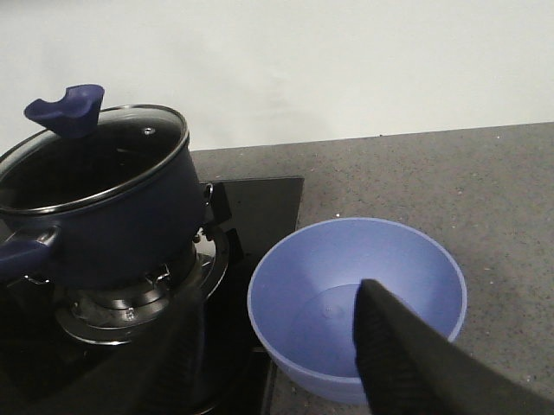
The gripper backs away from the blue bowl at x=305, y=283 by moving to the left.
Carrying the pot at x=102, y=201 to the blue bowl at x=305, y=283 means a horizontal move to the right in the frame.
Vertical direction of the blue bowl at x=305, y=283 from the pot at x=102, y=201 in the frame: down
